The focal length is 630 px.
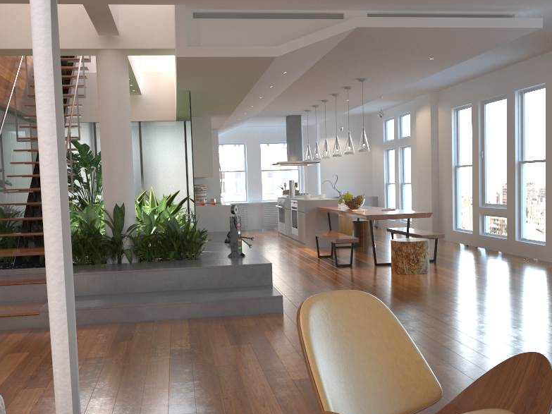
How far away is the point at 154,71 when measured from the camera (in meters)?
10.7

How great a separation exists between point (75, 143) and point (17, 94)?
1.07m

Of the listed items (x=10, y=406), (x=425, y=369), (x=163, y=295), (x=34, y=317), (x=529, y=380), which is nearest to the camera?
(x=529, y=380)

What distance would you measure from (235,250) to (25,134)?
461 centimetres

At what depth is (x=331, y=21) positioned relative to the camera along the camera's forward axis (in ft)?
18.9

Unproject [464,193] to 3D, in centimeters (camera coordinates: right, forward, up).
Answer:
(323, 1073, 23)

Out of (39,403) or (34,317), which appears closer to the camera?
(39,403)

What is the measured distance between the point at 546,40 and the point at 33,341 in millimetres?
6408

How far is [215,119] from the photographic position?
10.8 meters

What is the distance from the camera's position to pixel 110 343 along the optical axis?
4631mm

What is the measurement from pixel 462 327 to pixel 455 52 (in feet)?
11.4

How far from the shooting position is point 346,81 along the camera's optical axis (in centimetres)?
878

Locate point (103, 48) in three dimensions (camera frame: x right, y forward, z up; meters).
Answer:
(-1.75, 6.41, 1.61)

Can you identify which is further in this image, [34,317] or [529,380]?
[34,317]

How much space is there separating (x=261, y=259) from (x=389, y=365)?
4189mm

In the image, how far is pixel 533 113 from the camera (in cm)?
871

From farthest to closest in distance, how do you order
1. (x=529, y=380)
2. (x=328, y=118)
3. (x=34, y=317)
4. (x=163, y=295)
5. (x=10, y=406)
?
(x=328, y=118) → (x=163, y=295) → (x=34, y=317) → (x=10, y=406) → (x=529, y=380)

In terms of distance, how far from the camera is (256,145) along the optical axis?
51.0 ft

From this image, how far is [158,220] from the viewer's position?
301 inches

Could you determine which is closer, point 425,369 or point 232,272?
point 425,369

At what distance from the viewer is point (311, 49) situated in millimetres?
5999

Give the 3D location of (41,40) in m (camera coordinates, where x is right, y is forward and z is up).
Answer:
(-0.94, 2.51, 0.66)

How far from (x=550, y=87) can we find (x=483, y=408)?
6943 millimetres
